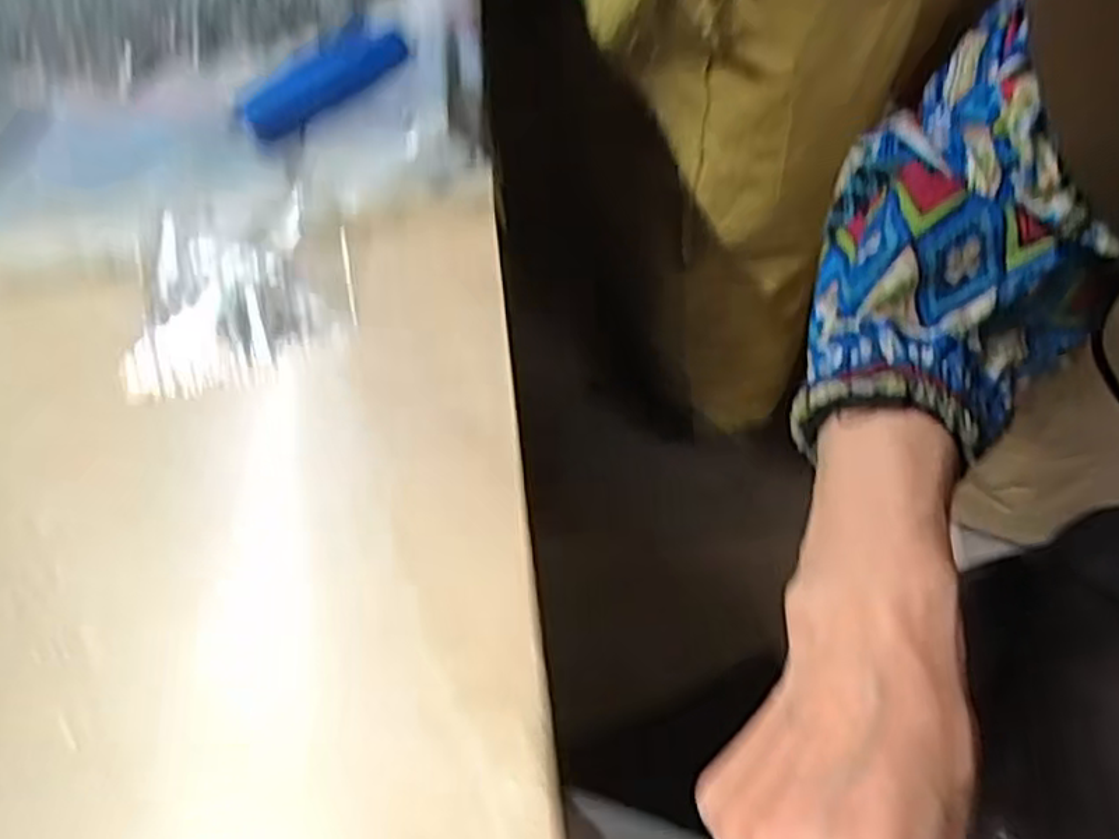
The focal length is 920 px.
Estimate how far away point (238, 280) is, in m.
0.410
